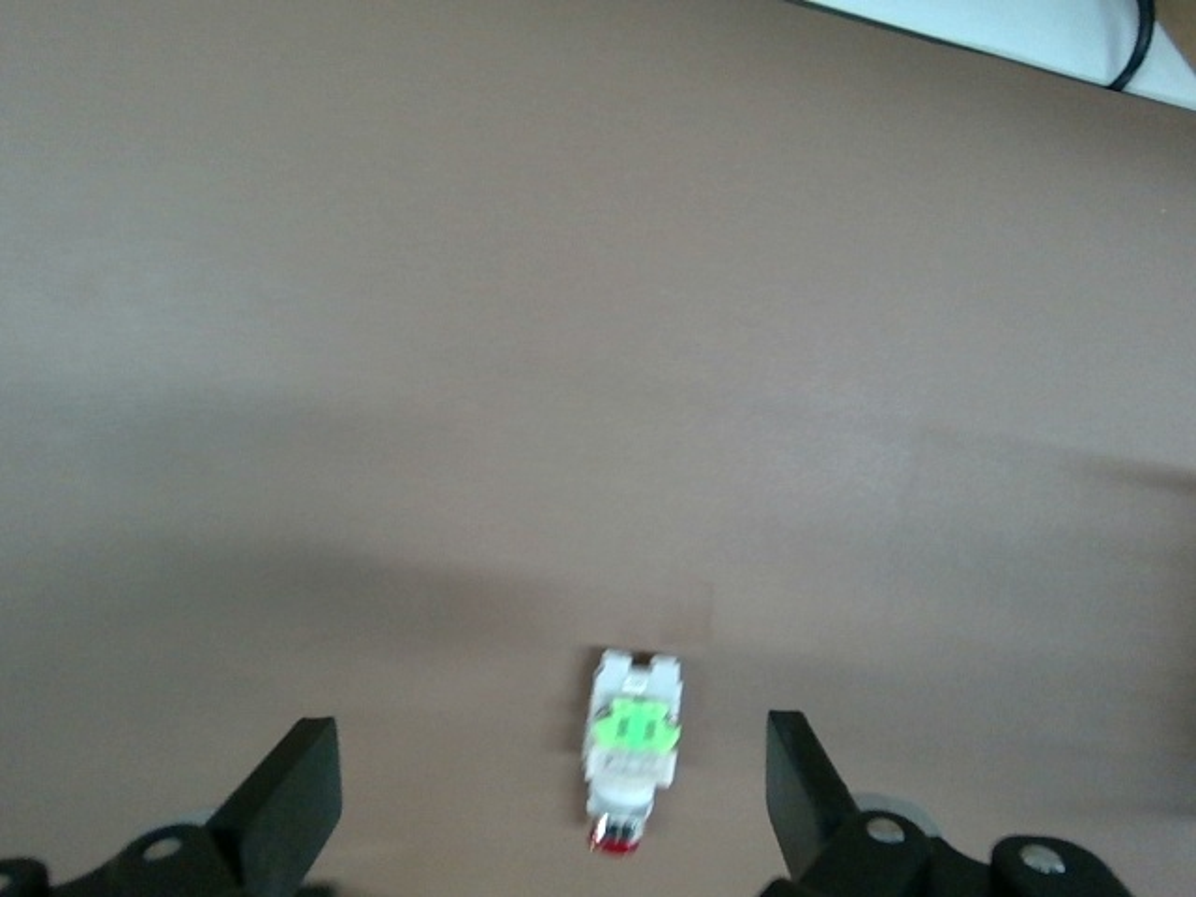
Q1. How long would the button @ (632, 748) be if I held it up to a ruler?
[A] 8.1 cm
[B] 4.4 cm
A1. [A] 8.1 cm

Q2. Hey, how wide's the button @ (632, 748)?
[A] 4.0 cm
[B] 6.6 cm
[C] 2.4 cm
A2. [A] 4.0 cm

